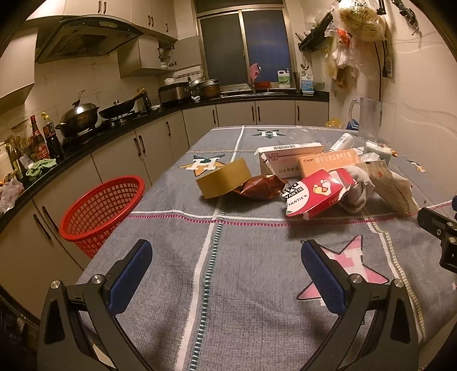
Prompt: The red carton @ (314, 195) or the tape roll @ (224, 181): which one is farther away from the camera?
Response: The tape roll

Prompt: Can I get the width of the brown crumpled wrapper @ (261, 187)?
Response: 0.033 metres

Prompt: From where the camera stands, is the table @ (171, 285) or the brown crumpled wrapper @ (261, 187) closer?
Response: The table

